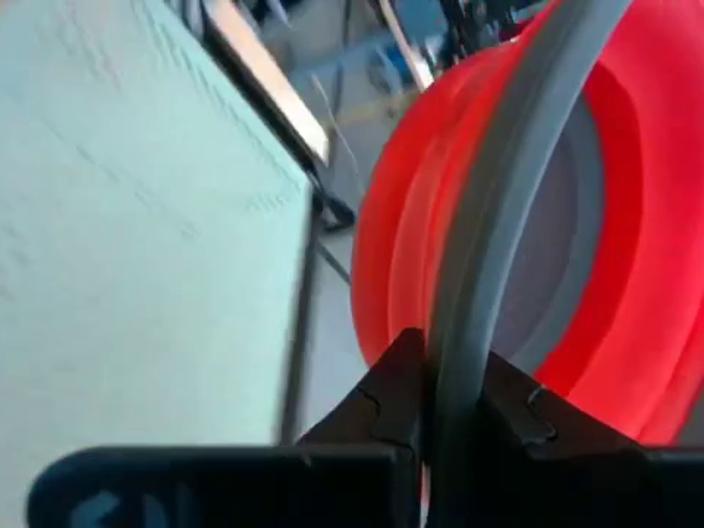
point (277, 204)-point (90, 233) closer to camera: point (90, 233)
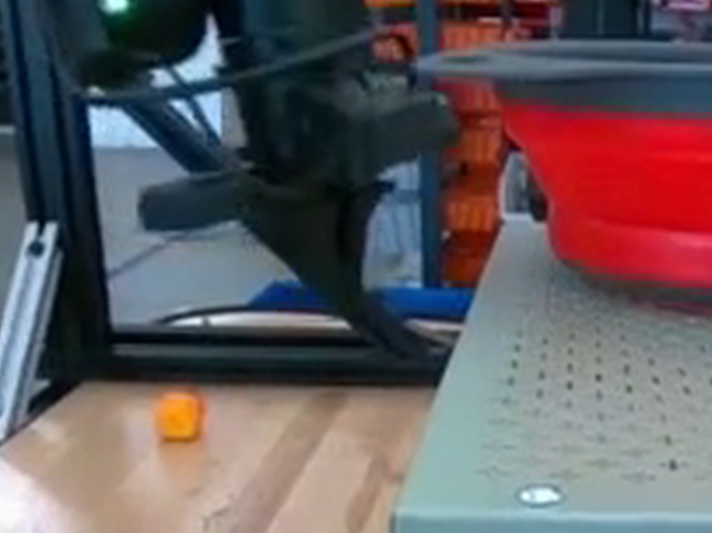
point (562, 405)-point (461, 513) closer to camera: point (461, 513)
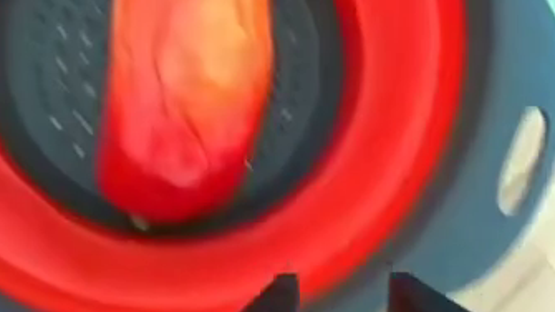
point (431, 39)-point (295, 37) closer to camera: point (431, 39)
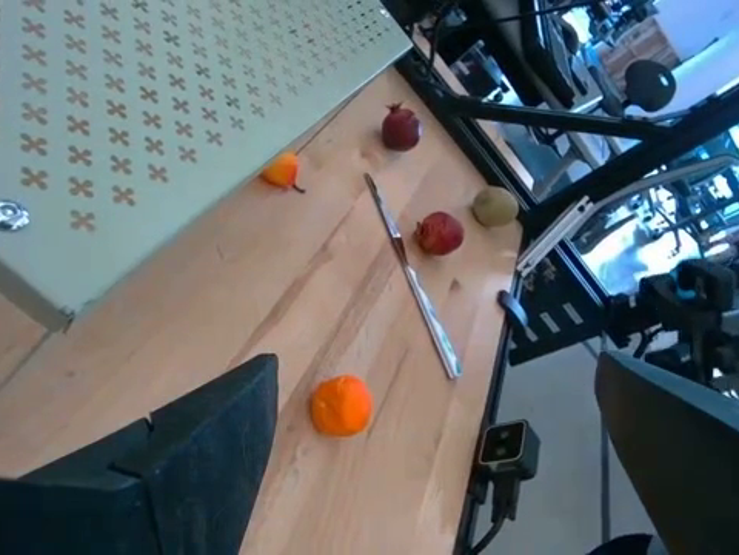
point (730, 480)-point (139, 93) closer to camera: point (730, 480)
